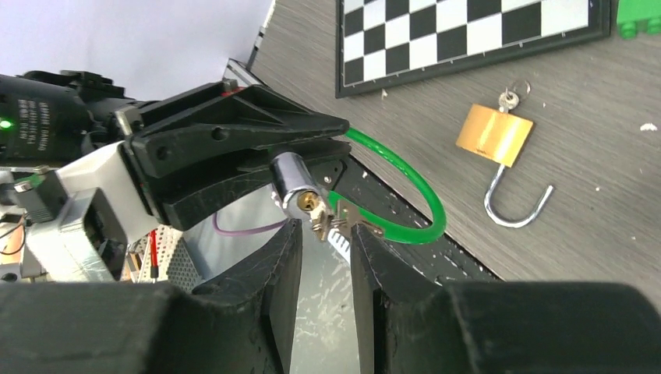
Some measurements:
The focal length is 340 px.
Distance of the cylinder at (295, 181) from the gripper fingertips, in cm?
The distance separating the cylinder at (295, 181) from the fingertips is 3.1 centimetres.
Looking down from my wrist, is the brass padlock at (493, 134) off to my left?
No
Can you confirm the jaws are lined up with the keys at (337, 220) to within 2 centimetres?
Yes
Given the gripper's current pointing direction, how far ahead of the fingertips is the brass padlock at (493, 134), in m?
Along the tool axis, the brass padlock at (493, 134) sits beyond the tool tip by 0.187 metres.
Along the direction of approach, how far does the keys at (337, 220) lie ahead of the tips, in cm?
In the pointing direction, the distance still to close between the jaws and the keys at (337, 220) is 0.8 centimetres.
